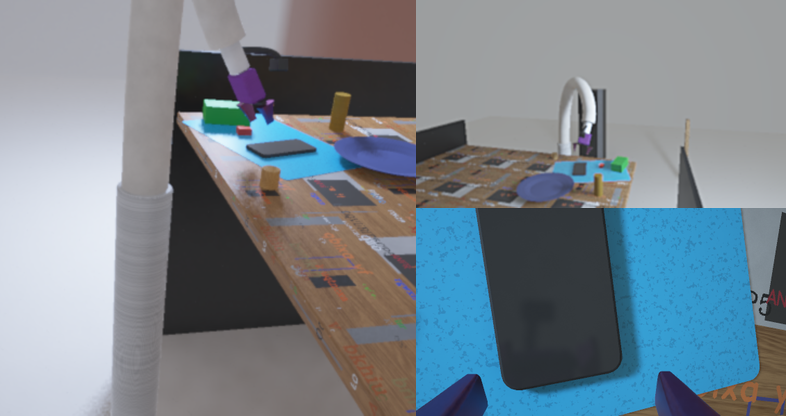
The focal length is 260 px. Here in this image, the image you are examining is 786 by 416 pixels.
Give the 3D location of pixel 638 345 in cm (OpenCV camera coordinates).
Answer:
(2.5, 2.3, 17.3)

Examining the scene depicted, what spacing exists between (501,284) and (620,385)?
0.314 feet

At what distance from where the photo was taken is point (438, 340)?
14.7cm

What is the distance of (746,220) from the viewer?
19.3cm

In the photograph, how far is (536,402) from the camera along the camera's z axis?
0.16m

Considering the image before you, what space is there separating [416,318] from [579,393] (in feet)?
0.33

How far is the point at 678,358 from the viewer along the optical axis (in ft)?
0.59

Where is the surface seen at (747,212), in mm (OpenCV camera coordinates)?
(107, -72, 193)

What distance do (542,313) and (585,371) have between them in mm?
43

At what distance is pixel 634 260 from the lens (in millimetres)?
173

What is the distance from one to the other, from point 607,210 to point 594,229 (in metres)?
0.02

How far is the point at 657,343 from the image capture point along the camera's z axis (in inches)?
6.95

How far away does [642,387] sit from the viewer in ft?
0.57

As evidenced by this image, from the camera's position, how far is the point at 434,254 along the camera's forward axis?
14.7cm

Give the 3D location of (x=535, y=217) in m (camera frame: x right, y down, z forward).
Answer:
(-0.037, -0.053, 0.151)

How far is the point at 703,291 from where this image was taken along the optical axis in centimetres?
18.4
